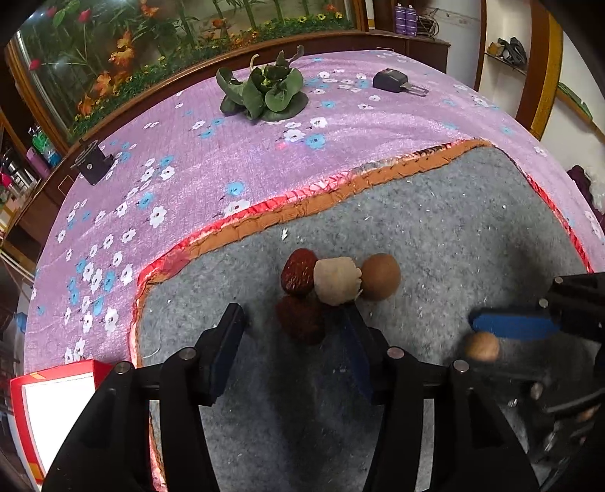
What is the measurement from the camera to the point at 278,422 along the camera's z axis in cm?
9.6

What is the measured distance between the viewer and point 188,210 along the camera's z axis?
0.196 meters

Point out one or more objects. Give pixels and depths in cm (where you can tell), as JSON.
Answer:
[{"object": "purple floral cloth", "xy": [227, 163], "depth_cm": 22.1}, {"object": "grey felt mat", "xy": [435, 227], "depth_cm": 13.9}, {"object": "leafy green vegetable", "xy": [265, 91], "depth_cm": 25.4}, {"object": "red date", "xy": [299, 271], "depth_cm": 12.5}, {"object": "small black block", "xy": [93, 165]}, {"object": "round brown fruit", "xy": [380, 276], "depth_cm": 11.0}]

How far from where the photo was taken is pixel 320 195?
0.164 metres

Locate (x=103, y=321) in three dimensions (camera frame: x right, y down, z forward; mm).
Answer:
(-168, 65, 152)

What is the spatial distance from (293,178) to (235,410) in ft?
0.563

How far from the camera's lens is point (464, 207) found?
14.2cm

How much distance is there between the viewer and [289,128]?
0.776 feet

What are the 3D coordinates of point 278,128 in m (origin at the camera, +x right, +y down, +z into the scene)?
(-0.014, -0.135, 0.241)

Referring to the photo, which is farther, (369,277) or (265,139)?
(265,139)

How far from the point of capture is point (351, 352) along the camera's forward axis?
91 millimetres

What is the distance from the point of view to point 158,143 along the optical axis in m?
0.303

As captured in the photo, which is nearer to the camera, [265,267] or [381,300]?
[381,300]

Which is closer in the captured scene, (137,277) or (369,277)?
(369,277)

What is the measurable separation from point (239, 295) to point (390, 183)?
0.134m

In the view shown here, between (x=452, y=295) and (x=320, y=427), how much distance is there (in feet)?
0.345

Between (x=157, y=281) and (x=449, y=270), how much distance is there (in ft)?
0.658

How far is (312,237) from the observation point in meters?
0.150
